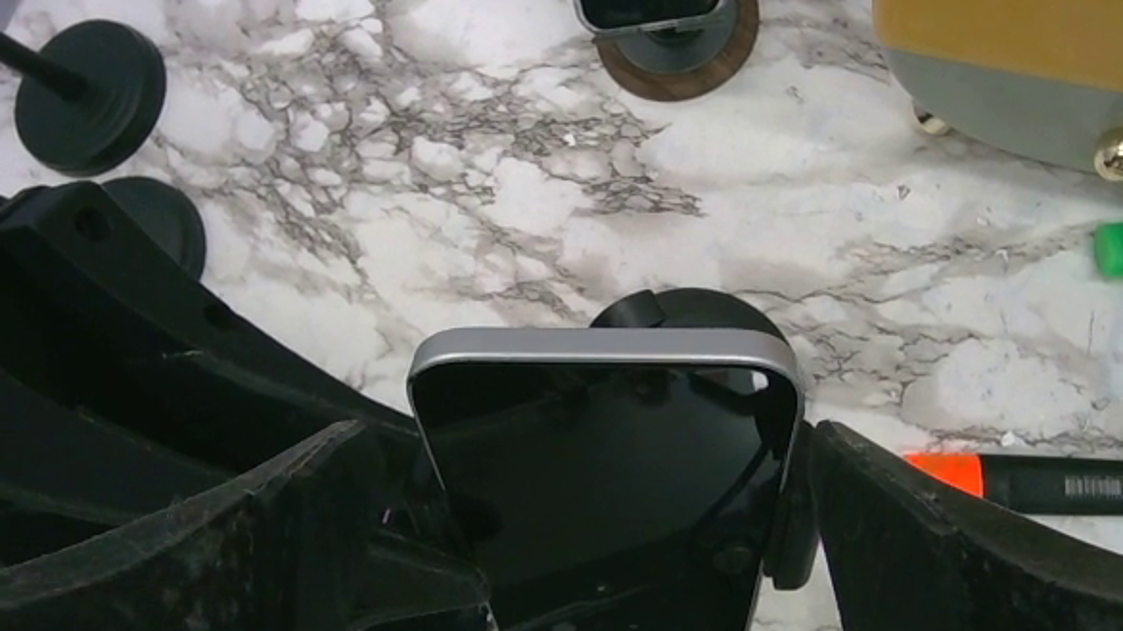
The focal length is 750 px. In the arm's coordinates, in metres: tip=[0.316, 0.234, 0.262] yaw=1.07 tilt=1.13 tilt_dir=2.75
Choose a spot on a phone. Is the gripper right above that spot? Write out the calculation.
Phone: pixel (604, 511)
Going straight down, the gripper lands at: (589, 441)
Gap right in the picture ≈ 0.000 m
Gap up in the picture ≈ -0.013 m
Picture right, in the arm's axes = (cos(yaw), sin(yaw)) = (cos(1.07), sin(1.07)) = (0.480, 0.877)
Picture up, in the arm's axes = (-sin(yaw), cos(yaw)) = (-0.877, 0.480)
Move = gap right × picture right + gap up × picture up = 0.000 × (0.480, 0.877) + (-0.013) × (-0.877, 0.480) = (0.011, -0.006) m
New position = tip + move = (0.316, 0.234) + (0.011, -0.006) = (0.327, 0.228) m
Distance to move = √(0.011² + (-0.006)²) = 0.013 m
Lined up (within 0.02 m)? 0.013 < 0.02, so yes
